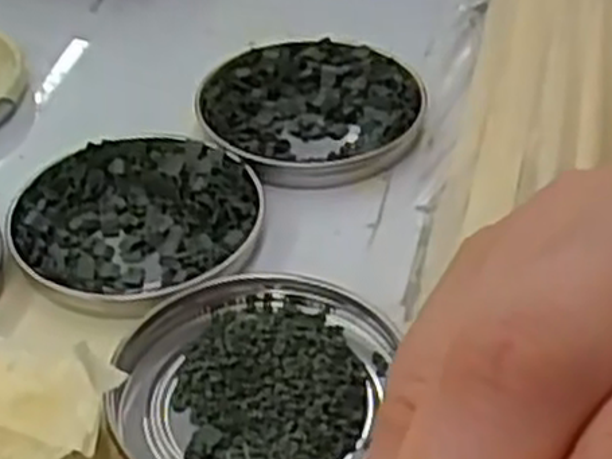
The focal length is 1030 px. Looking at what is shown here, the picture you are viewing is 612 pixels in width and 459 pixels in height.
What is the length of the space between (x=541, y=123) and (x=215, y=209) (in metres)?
0.114

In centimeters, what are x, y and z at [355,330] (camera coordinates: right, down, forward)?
(1.4, 2.9, 29.1)

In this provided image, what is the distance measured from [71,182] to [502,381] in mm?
246

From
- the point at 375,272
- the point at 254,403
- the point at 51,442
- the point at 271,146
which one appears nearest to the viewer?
the point at 51,442

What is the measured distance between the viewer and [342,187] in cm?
34.2

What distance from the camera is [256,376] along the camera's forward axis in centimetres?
27.1

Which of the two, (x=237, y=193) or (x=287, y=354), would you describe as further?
(x=237, y=193)

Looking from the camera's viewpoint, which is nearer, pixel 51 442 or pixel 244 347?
pixel 51 442

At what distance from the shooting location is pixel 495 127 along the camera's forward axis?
35.1 centimetres

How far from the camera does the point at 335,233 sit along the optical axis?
12.87 inches

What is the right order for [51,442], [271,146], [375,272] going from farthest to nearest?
[271,146] > [375,272] > [51,442]

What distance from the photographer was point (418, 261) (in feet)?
1.026

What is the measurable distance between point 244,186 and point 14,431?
12.7 centimetres

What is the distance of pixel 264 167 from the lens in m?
0.338

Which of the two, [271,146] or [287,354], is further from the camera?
[271,146]

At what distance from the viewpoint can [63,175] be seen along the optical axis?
0.335m

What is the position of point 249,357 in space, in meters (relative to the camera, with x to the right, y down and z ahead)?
(-0.015, 0.034, 0.274)

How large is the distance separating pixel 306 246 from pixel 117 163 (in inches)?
2.82

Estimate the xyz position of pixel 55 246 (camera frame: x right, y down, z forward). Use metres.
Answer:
(-0.077, 0.005, 0.313)

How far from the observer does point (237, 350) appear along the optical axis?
10.88 inches

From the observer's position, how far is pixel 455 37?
41.4 cm

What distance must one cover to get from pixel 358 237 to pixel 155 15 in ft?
0.558

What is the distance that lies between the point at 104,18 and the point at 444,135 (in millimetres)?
162
